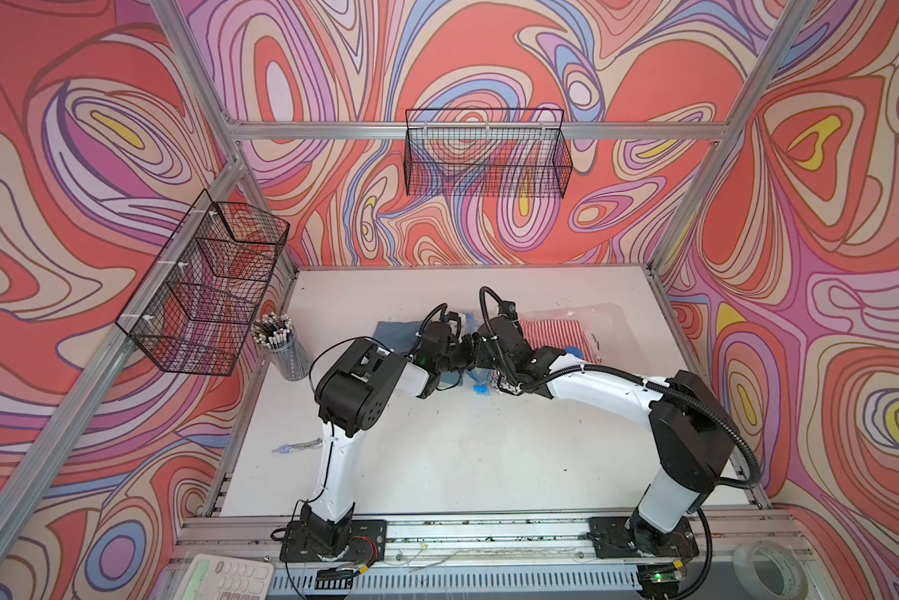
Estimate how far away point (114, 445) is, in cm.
62.1
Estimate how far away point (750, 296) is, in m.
0.857
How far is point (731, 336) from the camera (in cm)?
92.6
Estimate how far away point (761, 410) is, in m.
0.840
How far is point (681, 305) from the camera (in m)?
1.140
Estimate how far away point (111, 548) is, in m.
0.604
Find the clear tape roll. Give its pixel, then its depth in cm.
(766, 570), 72.2 cm
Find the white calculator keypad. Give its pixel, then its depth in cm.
(206, 571), 69.1 cm
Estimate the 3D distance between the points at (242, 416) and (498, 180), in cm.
90.5
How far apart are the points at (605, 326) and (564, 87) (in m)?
0.614
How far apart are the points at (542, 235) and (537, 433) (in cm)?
59.5
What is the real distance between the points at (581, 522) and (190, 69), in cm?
122.8
